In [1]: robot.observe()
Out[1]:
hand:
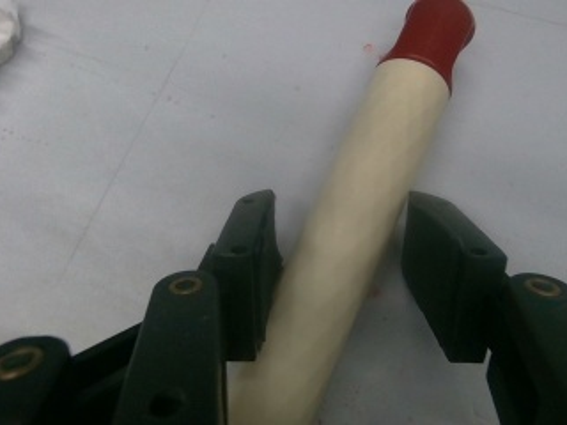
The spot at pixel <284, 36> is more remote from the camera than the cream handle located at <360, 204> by 0.049 meters.
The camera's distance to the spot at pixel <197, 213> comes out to 0.115 meters.
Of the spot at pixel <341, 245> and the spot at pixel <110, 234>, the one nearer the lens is the spot at pixel <341, 245>.
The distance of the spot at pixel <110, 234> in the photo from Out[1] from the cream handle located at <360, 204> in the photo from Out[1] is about 0.074 meters.
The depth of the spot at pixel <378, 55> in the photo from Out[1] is 0.130 meters.
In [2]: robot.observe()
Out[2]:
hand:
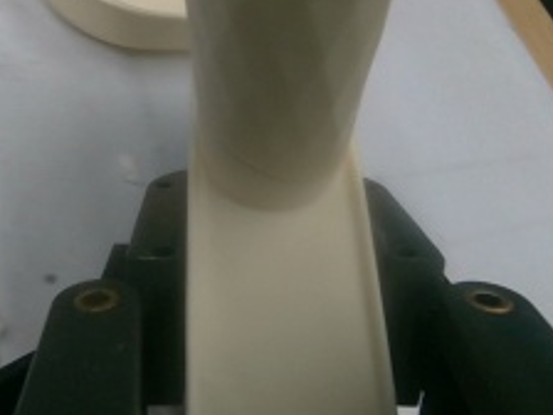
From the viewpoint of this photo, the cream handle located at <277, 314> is 0.078 meters away.
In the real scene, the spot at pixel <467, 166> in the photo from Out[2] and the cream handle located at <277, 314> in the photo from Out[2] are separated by 0.175 meters, point to point.
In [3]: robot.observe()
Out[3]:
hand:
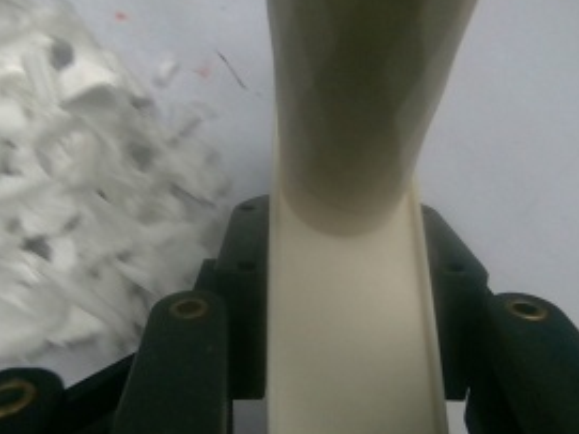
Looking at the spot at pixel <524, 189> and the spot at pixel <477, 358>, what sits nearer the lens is the spot at pixel <477, 358>.
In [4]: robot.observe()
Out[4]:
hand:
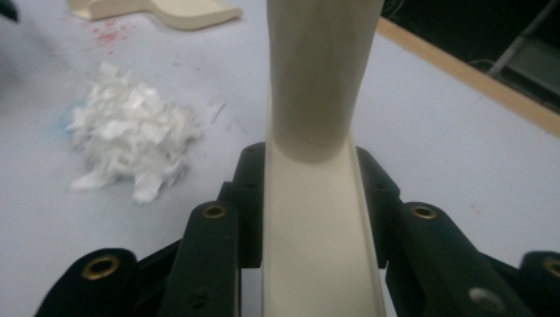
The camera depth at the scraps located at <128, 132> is 0.227 meters.
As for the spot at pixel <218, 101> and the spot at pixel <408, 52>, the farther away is the spot at pixel <408, 52>.
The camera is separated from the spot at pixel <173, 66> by 0.311 meters.
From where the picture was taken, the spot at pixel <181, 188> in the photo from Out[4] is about 0.220 meters away.
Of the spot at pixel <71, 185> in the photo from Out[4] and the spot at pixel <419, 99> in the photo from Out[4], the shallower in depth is the spot at pixel <71, 185> in the photo from Out[4].
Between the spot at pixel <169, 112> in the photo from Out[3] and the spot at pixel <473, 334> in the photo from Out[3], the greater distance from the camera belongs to the spot at pixel <169, 112> in the photo from Out[3].
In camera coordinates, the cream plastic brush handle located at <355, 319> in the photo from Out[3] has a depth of 0.078 meters.
